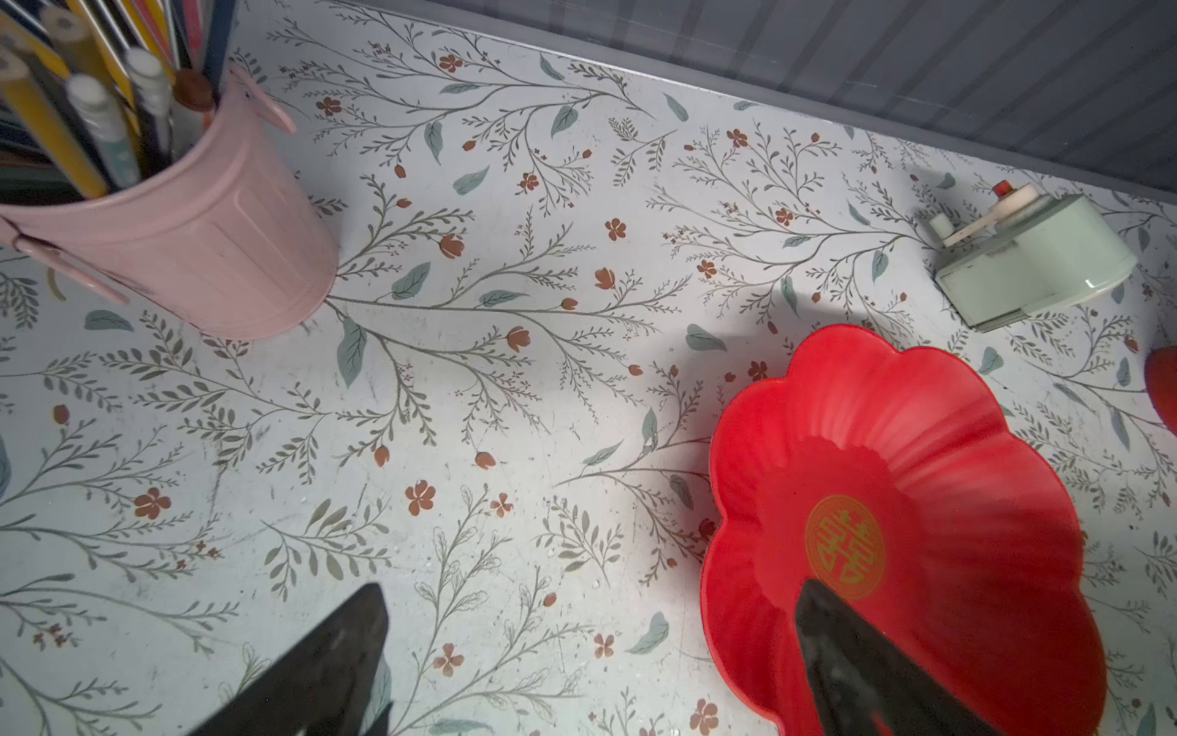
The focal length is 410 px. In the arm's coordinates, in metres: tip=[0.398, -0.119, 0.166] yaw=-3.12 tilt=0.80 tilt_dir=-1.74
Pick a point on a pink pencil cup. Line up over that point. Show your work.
Pink pencil cup: at (214, 236)
Going straight down, the gripper lands at: (532, 552)
Offset right in the picture ≈ -0.140 m
Offset up in the picture ≈ 0.120 m
Picture right, in the arm's axes = (cos(yaw), sin(yaw)) = (cos(-3.12), sin(-3.12)) = (-1.000, -0.022)
Picture up, in the arm's axes = (-sin(yaw), cos(yaw)) = (0.022, -1.000)
Move = offset right × picture right + offset up × picture up = -0.140 × (-1.000, -0.022) + 0.120 × (0.022, -1.000) = (0.143, -0.117) m
Target = tip + move = (0.398, -0.119) + (0.143, -0.117) = (0.541, -0.236) m
Length of the move = √(0.143² + (-0.117)²) = 0.185 m
Lined up to begin with (within 0.02 m)? 0.185 ≥ 0.02, so no
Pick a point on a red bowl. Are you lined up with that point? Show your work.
Red bowl: at (880, 489)
Going straight down, the gripper lands at: (532, 552)
Offset right in the picture ≈ 0.240 m
Offset up in the picture ≈ 0.034 m
Picture right, in the arm's axes = (cos(yaw), sin(yaw)) = (cos(-3.12), sin(-3.12)) = (-1.000, -0.022)
Picture up, in the arm's axes = (-sin(yaw), cos(yaw)) = (0.022, -1.000)
Move = offset right × picture right + offset up × picture up = 0.240 × (-1.000, -0.022) + 0.034 × (0.022, -1.000) = (-0.239, -0.039) m
Target = tip + move = (0.398, -0.119) + (-0.239, -0.039) = (0.159, -0.158) m
Length of the move = √((-0.239)² + (-0.039)²) = 0.242 m
Lined up (within 0.02 m)? 0.242 ≥ 0.02, so no
